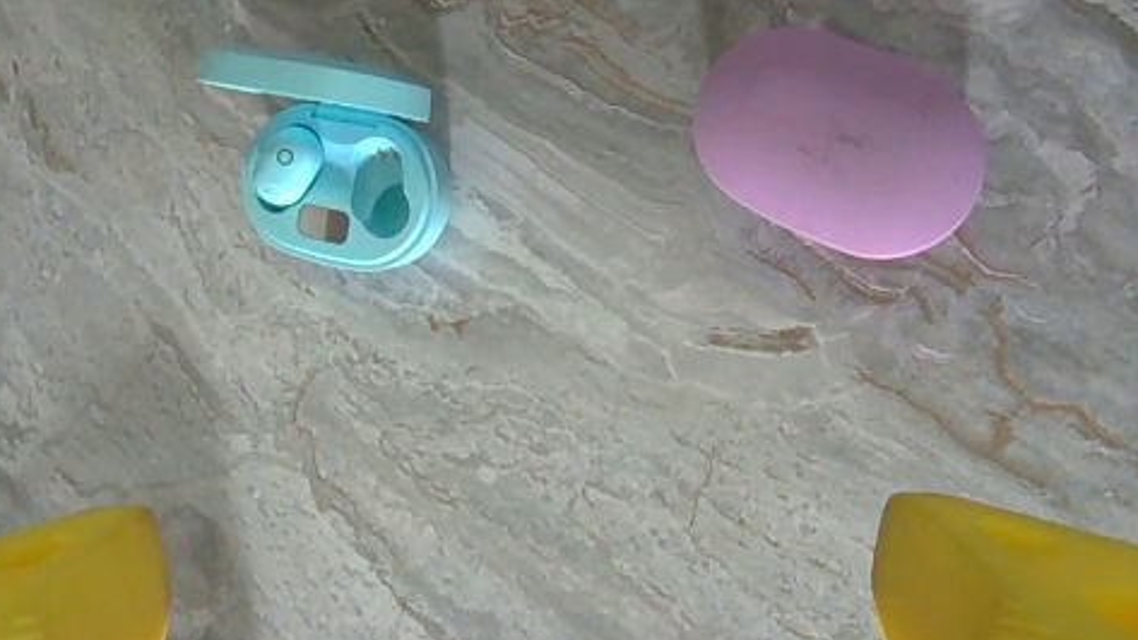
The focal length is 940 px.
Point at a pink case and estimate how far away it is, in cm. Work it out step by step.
Location: (836, 140)
Edges: (703, 89), (976, 198)
Apparent size = √((976 − 703)² + (198 − 89)²) = 294 px
Real size ≈ 5.8 cm
Depth = focal length × real size ÷ apparent size = 940 × 5.8 ÷ 294 = 18.5 cm
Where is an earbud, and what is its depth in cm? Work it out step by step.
Location: (292, 155)
Edges: (280, 206), (294, 126)
Apparent size = √((294 − 280)² + (206 − 126)²) = 81 px
Real size ≈ 2.1 cm
Depth = focal length × real size ÷ apparent size = 940 × 2.1 ÷ 81 = 24.4 cm
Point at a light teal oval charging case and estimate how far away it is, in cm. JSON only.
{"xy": [371, 212], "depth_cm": 24.0}
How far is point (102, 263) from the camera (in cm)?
29.6
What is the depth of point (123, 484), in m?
0.288
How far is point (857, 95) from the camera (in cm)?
18.8
